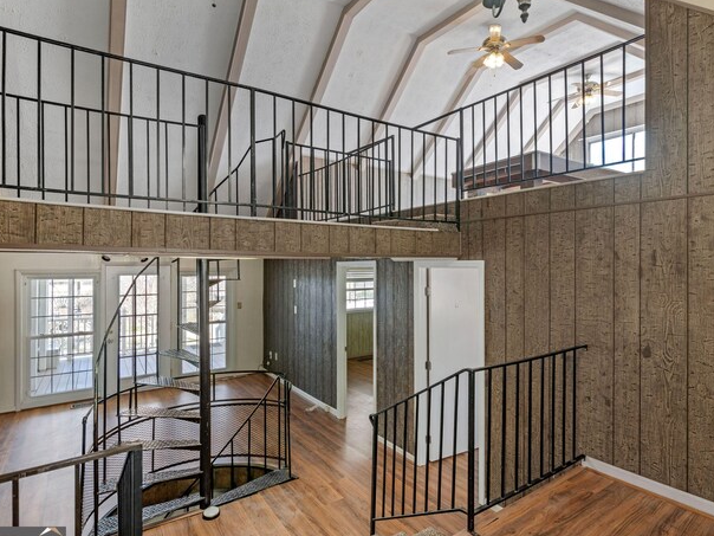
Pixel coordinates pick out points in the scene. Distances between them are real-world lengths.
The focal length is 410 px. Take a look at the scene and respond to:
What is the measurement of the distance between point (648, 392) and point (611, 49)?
2.24m

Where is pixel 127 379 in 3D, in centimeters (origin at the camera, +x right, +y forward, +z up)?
(-387, 689, -187)

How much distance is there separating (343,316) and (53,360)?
15.3ft

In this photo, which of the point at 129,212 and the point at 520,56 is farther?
the point at 520,56

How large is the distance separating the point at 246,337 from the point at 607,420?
654cm

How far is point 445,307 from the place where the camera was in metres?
4.41

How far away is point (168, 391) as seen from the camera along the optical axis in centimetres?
705

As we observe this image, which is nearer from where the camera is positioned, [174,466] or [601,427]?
[601,427]

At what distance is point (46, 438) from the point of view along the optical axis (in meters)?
5.18

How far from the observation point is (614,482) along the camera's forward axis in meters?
2.62

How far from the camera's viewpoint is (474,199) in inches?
142

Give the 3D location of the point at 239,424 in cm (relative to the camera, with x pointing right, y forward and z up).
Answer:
(-158, 549, -210)

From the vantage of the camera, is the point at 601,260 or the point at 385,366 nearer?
the point at 601,260

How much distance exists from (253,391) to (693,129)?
6.65 metres

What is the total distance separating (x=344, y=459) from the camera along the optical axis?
4.54m

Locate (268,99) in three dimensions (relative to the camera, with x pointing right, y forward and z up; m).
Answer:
(-1.16, 5.39, 2.21)

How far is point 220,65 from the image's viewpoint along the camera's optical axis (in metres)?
4.94

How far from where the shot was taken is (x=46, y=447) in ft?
16.2

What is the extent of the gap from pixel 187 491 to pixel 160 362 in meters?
3.37

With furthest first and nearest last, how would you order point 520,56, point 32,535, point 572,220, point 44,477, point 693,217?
1. point 520,56
2. point 44,477
3. point 572,220
4. point 693,217
5. point 32,535

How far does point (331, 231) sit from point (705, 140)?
7.60 ft

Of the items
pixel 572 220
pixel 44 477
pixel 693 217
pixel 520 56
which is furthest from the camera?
pixel 520 56

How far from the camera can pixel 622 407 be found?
269 centimetres
